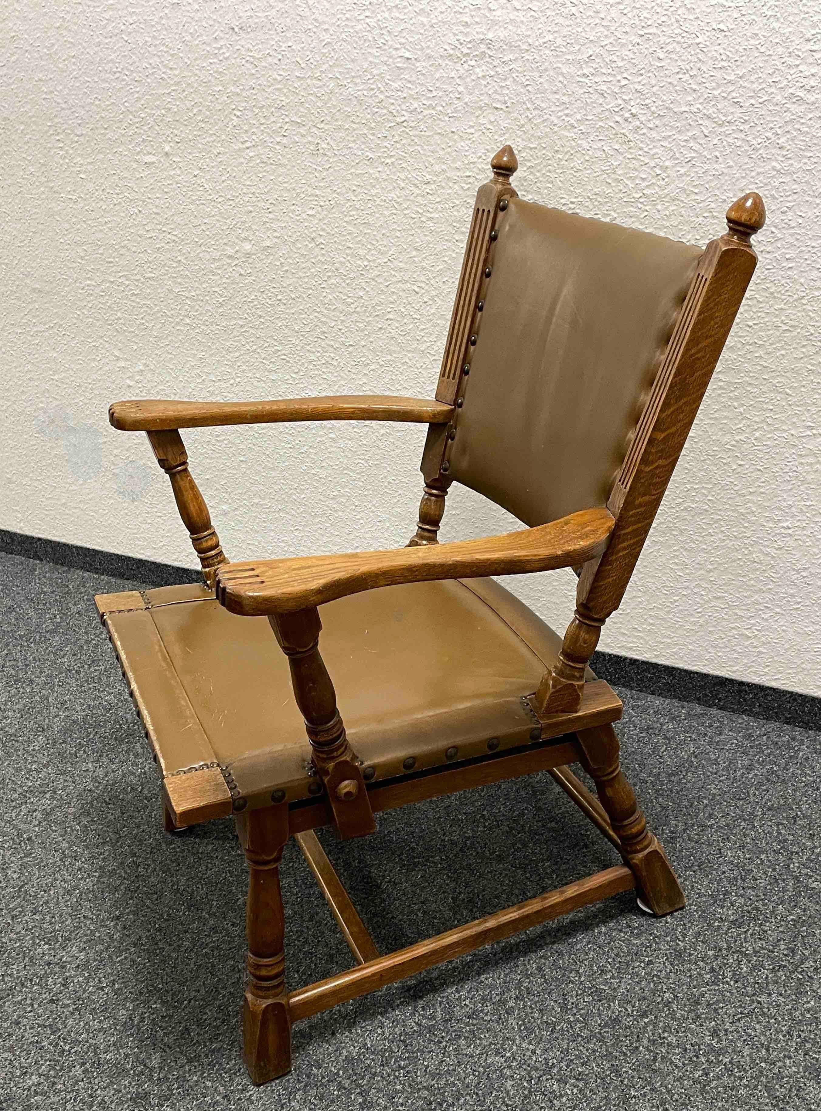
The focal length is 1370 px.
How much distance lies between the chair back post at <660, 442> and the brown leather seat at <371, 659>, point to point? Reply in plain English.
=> Looks like 0.42 m.
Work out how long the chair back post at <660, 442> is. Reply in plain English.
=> Best guess, 0.60 m.
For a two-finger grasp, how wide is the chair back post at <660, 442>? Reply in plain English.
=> Approximately 0.05 m.
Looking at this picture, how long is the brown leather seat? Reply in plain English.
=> It's about 0.53 m long.
